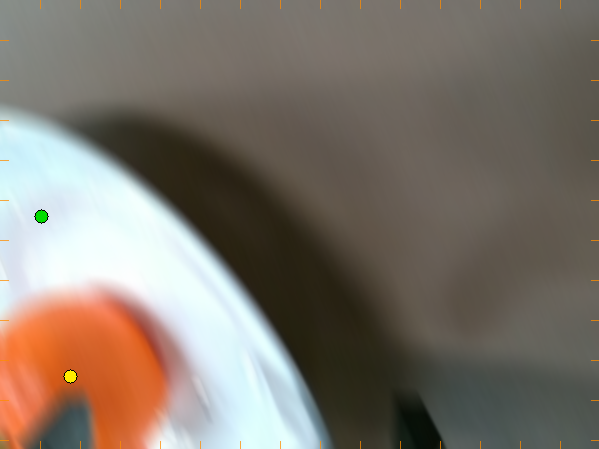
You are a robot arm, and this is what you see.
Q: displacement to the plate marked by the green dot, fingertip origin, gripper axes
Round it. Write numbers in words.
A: Left: nine centimetres, up: five centimetres and forward: seven centimetres
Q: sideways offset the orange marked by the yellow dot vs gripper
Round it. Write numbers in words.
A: Left: seven centimetres
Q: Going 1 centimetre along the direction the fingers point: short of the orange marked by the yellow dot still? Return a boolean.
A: True
